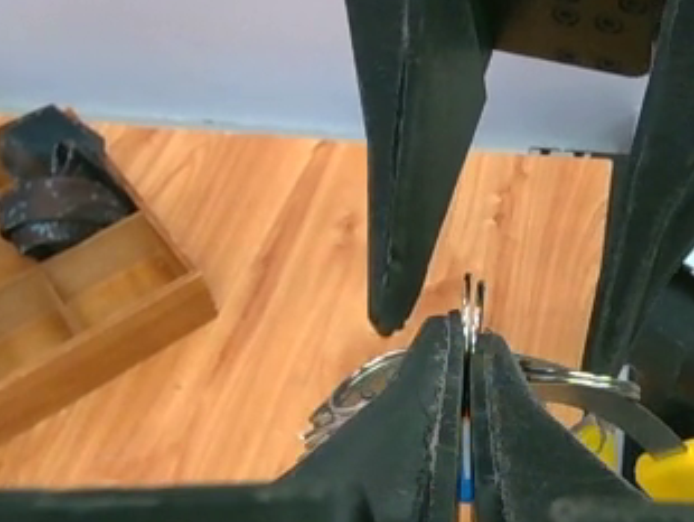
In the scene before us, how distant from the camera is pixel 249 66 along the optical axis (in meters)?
0.84

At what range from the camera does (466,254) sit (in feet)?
2.21

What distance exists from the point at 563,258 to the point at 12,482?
40.9 cm

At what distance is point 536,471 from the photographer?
8.3 cm

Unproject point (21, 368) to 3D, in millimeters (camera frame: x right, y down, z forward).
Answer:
(-209, 70, 604)

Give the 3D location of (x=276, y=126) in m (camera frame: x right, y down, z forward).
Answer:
(-0.068, -0.134, 0.885)

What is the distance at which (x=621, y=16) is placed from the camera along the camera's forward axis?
0.588ft

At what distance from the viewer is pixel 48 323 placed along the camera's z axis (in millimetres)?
683

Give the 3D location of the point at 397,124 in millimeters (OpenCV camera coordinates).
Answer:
(10, -26, 164)

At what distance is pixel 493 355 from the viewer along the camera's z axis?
0.407 feet

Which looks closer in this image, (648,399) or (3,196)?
(648,399)

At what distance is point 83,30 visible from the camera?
86.0 centimetres

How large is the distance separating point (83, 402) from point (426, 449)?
584 millimetres

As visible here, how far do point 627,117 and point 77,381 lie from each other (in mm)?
499

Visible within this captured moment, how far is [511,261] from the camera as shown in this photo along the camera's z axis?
0.66m

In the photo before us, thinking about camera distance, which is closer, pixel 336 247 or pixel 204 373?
pixel 204 373

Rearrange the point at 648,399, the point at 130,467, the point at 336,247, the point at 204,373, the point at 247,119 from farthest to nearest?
the point at 247,119, the point at 336,247, the point at 204,373, the point at 130,467, the point at 648,399

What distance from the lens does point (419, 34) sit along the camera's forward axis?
0.16 meters

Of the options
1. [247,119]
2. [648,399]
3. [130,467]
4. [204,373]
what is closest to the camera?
[648,399]

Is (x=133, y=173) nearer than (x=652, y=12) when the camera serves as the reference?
No

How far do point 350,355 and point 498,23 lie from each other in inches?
17.57

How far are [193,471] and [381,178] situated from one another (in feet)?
1.50

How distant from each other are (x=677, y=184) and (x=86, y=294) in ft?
2.00
